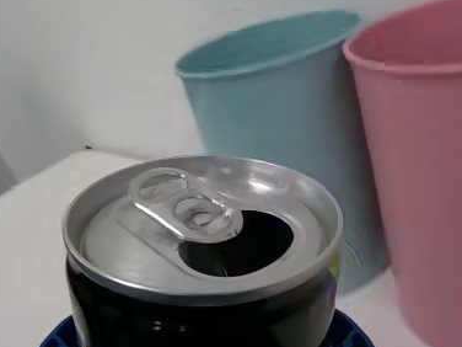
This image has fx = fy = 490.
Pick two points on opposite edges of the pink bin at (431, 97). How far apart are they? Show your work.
Real size: about 24.1 cm
Edges: (423, 5), (423, 337)
Size in the image = 337 - 5 = 332 px
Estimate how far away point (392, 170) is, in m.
0.30
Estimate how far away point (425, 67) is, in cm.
24.1
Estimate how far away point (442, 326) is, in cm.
32.6
